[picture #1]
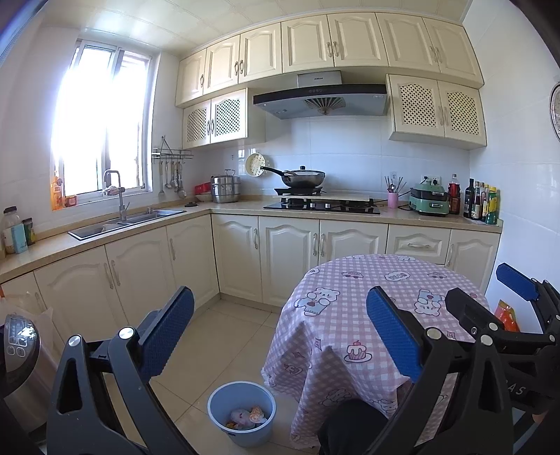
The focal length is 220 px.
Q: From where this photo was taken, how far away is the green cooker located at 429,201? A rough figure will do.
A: 1.1 metres or so.
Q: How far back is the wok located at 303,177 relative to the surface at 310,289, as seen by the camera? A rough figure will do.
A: Just about 0.9 metres.
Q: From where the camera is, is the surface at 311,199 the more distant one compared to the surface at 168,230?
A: Yes
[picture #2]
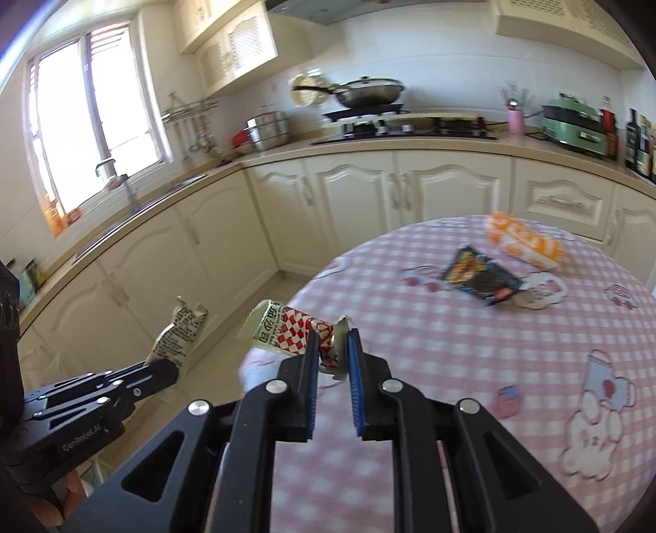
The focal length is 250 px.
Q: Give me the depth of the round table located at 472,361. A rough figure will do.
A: That's 0.2 metres.
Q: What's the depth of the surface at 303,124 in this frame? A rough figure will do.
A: Estimated at 1.5 metres.
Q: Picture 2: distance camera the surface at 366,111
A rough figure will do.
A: That's 0.9 metres.
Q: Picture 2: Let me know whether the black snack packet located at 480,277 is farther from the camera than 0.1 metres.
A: Yes
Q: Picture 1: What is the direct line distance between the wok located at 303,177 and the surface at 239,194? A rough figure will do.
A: It's about 0.7 metres.
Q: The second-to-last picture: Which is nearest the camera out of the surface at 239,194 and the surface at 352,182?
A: The surface at 352,182, by the look of it.
